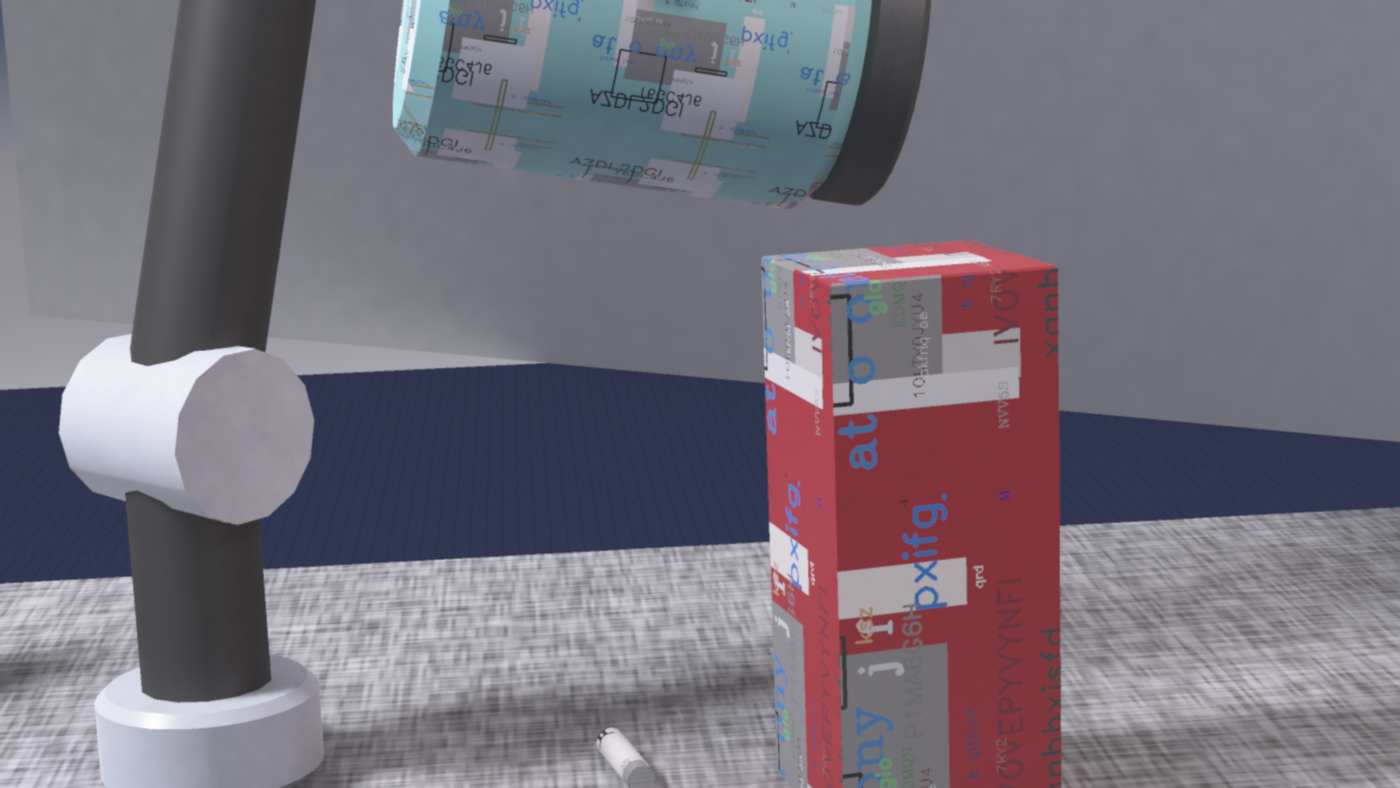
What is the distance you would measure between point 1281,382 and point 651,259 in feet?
4.699

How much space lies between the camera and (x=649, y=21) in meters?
0.566

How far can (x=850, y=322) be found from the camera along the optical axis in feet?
2.530

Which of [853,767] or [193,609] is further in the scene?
[193,609]

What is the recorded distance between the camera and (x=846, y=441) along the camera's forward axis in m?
0.778

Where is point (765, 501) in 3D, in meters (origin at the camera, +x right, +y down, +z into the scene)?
(0.112, 0.183, 4.148)

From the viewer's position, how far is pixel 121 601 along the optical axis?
1123mm

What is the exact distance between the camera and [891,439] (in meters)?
0.782

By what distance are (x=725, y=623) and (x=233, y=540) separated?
10.55 inches

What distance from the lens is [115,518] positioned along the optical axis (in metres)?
4.194

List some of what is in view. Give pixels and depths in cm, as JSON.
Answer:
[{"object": "battery", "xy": [625, 759], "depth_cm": 86.2}]

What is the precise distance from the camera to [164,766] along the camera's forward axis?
849 millimetres

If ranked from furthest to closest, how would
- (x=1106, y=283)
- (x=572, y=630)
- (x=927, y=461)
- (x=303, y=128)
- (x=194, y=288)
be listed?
1. (x=303, y=128)
2. (x=1106, y=283)
3. (x=572, y=630)
4. (x=194, y=288)
5. (x=927, y=461)

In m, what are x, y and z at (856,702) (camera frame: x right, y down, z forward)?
(0.051, 0.101, 0.796)

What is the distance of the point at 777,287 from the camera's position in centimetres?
82.0

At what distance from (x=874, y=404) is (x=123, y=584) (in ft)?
1.657

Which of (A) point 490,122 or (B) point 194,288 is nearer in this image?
(A) point 490,122

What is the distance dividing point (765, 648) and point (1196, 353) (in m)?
3.712
